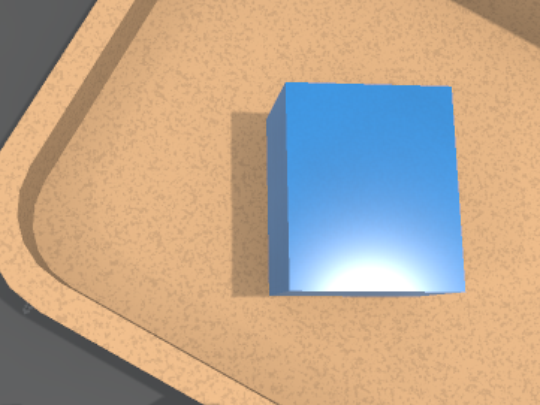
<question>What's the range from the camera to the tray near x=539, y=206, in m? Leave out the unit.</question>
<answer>0.173</answer>
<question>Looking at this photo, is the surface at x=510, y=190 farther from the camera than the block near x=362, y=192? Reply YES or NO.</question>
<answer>YES</answer>
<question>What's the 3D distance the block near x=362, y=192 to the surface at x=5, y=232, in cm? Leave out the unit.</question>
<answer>7.9</answer>
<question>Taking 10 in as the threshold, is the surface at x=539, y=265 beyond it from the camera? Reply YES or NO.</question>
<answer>NO</answer>
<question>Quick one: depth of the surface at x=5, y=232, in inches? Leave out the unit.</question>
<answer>5.2</answer>
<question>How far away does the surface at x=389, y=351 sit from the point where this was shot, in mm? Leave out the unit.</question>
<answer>158</answer>
